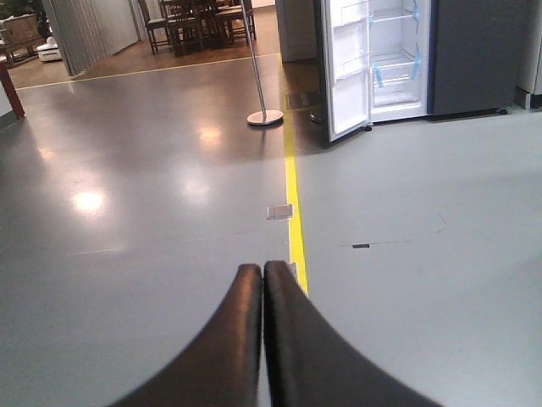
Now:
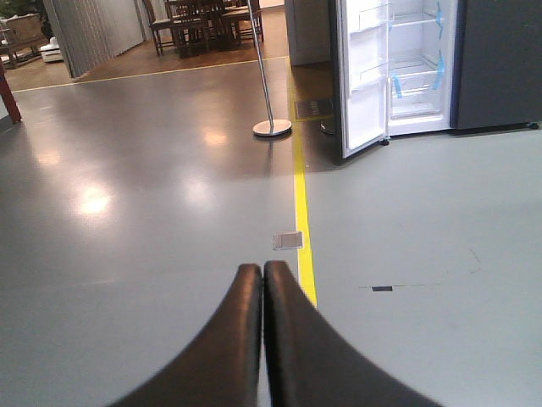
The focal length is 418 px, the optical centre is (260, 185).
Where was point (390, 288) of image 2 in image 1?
[368, 245]
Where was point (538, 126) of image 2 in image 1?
[506, 112]
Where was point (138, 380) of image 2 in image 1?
[152, 321]
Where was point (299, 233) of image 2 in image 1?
[290, 205]
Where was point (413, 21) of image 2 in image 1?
[392, 17]
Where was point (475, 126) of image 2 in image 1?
[449, 112]
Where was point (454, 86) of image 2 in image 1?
[429, 76]
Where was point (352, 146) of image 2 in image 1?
[338, 131]
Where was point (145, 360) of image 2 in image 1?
[157, 307]
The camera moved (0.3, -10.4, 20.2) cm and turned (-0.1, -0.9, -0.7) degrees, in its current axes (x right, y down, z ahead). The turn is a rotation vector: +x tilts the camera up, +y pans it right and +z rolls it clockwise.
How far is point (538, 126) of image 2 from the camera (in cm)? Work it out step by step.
In image 1: (506, 112)
Lens distortion: small
With the camera's turn undone = (506, 112) rotated by (0.1, 0.9, 0.7) degrees = (516, 114)
Disparity in x = 516 − 538 = -22 px
Pixels from centre = 516 − 260 = 256 px
Depth = (focal length × move right − pixels from centre × move ahead) ÷ disparity = (418 × 0.3 − 256 × 20.2) ÷ (-22) = (125.4 − 5171.2) ÷ (-22) = -5045.8 ÷ (-22) = 229.4 cm
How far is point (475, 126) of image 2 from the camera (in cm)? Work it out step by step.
In image 1: (449, 112)
Lens distortion: small
With the camera's turn undone = (449, 112) rotated by (0.1, 0.9, 0.7) degrees = (458, 113)
Disparity in x = 458 − 475 = -17 px
Pixels from centre = 458 − 260 = 198 px
Depth = (focal length × move right − pixels from centre × move ahead) ÷ disparity = (418 × 0.3 − 198 × 20.2) ÷ (-17) = (125.4 − 3999.6) ÷ (-17) = -3874.2 ÷ (-17) = 227.9 cm
